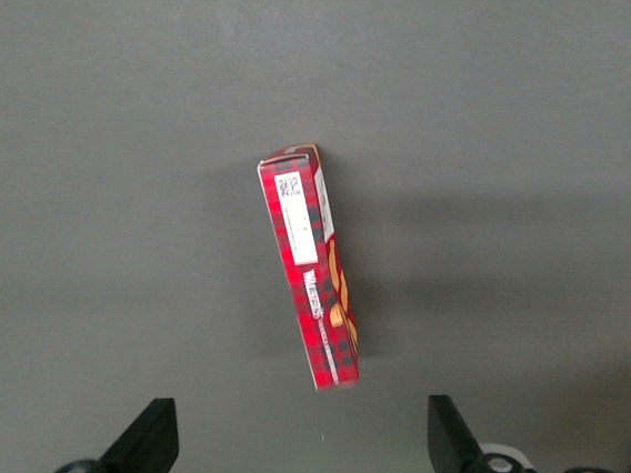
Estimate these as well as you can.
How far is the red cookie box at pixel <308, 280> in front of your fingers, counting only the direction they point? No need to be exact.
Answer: Counting only the direction the gripper points, the red cookie box at pixel <308, 280> is ahead of the jaw tips by 8 inches.
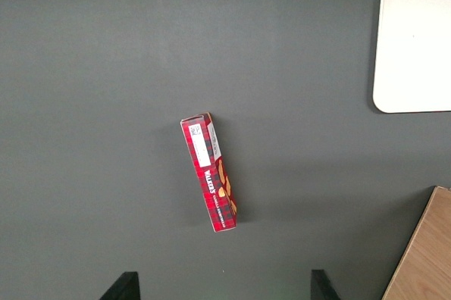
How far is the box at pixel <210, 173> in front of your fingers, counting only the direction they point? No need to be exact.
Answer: Counting only the direction the gripper points, the box is ahead of the jaw tips by 15 inches.
